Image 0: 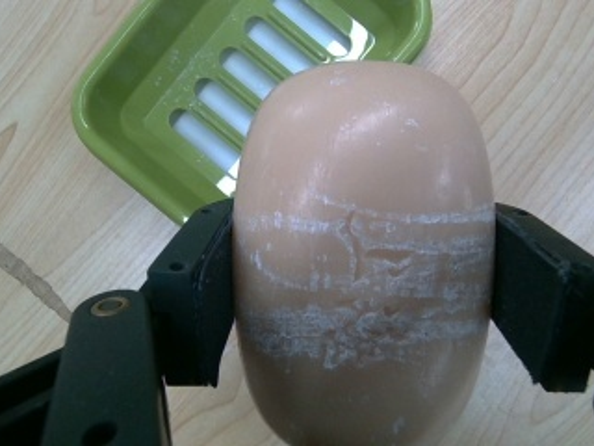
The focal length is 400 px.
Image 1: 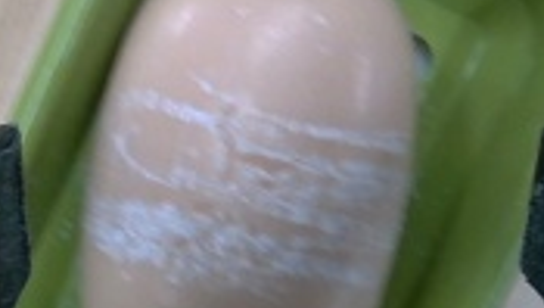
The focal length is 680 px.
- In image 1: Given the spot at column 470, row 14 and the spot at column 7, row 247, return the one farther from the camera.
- the spot at column 470, row 14
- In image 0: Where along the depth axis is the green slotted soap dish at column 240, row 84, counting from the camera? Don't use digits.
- one hundred seventy-three millimetres
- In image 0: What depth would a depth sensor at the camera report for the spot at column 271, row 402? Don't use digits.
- eighty-three millimetres
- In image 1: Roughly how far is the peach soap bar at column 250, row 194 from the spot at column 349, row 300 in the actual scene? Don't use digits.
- twenty-five millimetres
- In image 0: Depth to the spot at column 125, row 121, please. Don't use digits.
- one hundred sixty-eight millimetres
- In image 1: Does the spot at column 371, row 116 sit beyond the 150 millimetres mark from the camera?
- no
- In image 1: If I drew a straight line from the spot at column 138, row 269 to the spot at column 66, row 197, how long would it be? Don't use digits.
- twenty-six millimetres
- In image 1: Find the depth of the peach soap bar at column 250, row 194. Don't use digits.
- one hundred fourteen millimetres
